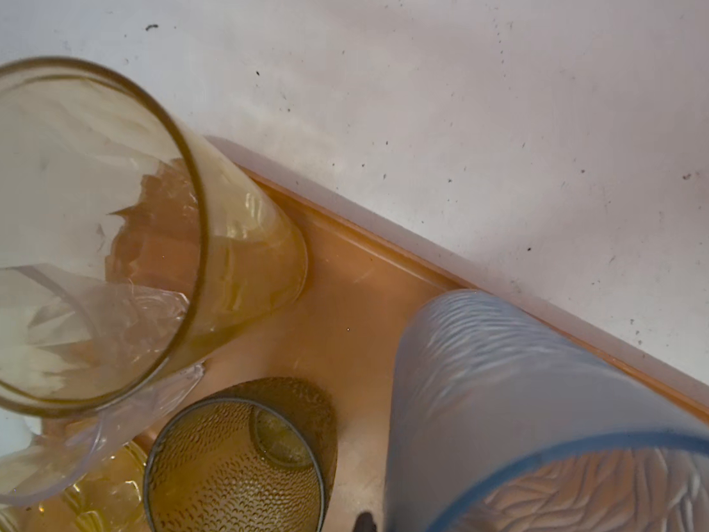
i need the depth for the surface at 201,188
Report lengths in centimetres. 10.7 centimetres.
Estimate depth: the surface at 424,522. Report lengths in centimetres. 7.3 centimetres.
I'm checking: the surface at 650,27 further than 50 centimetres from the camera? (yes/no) No.
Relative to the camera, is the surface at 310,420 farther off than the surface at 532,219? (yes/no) No.
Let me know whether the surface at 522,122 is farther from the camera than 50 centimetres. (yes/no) No.
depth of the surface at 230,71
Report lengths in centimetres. 25.3 centimetres.
